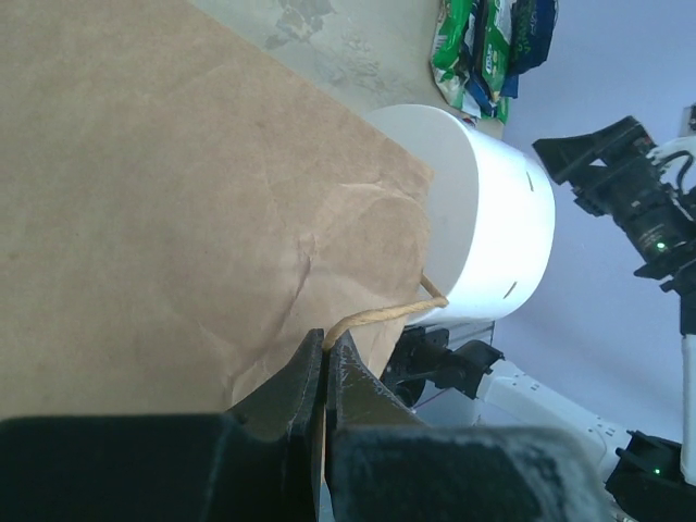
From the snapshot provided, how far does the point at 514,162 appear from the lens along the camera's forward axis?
42.2 centimetres

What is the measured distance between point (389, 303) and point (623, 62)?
827mm

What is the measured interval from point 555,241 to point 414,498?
925 millimetres

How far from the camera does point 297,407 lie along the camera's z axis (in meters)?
0.080

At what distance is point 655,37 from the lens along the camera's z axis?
71.8 cm

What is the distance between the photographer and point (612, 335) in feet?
2.585

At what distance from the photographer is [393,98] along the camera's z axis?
62.1 centimetres

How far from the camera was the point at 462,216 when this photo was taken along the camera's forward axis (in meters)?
0.368

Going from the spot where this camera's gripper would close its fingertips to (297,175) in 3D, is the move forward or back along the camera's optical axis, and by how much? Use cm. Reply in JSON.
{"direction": "forward", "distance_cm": 3.1}

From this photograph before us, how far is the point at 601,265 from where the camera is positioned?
0.797 meters

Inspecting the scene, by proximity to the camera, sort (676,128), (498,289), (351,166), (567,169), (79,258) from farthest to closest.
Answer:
(676,128) → (567,169) → (498,289) → (351,166) → (79,258)

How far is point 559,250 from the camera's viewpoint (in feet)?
2.793

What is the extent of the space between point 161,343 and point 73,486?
0.133 metres

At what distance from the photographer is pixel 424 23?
643mm

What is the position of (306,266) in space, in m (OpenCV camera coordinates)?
(-0.019, 0.001, 0.169)

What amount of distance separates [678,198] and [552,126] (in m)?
0.444

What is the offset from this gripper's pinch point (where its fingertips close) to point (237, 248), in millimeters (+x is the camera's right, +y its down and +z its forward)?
(-36, -31, 15)

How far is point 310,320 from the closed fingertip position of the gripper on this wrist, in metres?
0.021

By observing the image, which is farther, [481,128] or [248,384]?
[481,128]

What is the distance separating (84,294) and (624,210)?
0.522 meters

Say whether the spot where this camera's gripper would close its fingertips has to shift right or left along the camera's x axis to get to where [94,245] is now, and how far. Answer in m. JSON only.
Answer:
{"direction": "left", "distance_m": 0.089}

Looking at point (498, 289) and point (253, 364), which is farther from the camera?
point (498, 289)

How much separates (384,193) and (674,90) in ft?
2.531

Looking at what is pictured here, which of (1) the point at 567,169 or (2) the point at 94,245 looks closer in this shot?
(2) the point at 94,245

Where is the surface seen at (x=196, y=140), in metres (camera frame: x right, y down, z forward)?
(-0.064, -0.050, 0.170)

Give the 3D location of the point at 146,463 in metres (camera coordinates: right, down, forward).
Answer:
(-0.015, 0.015, 0.031)

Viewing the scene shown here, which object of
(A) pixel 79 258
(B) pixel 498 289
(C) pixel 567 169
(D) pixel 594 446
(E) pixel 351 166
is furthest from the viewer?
(D) pixel 594 446
